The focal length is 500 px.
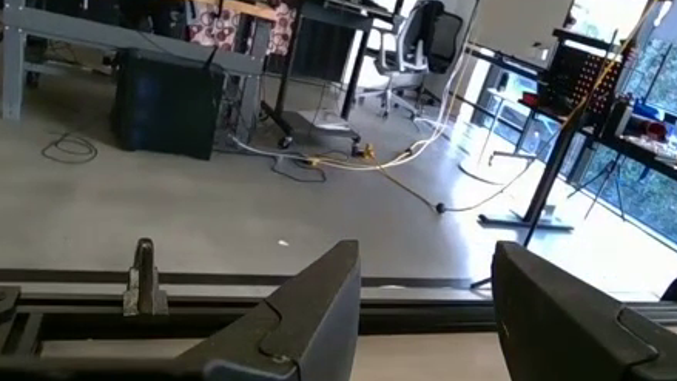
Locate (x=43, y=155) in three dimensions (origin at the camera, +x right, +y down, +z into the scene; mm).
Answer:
(-1332, -162, 2356)

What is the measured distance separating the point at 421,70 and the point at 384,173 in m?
1.307

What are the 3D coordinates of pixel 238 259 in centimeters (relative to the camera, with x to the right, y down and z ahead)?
(-38.0, 26.5, 194.9)

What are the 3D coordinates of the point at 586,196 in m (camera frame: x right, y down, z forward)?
(1.847, 0.046, 3.583)

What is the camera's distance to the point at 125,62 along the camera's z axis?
2389mm

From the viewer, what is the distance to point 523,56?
128.20 inches

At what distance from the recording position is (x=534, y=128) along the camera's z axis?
368.7 centimetres

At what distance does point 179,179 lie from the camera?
8.055ft

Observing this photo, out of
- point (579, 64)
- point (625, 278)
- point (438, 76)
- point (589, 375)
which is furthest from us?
point (438, 76)

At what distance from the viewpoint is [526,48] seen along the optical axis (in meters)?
3.257

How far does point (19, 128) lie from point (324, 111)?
1697mm

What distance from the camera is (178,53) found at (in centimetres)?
250.6

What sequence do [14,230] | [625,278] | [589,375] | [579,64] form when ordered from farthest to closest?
[625,278] > [579,64] > [14,230] > [589,375]

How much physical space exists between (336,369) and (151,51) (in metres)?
2.635

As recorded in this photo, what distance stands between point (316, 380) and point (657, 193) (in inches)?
147.89

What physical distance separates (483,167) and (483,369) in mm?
3472

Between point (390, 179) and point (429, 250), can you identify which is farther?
point (390, 179)

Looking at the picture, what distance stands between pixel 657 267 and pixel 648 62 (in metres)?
1.500

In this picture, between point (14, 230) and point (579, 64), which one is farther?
point (579, 64)

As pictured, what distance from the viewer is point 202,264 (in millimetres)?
1868

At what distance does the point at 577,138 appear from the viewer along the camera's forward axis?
2712 millimetres

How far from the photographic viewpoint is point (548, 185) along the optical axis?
9.065ft
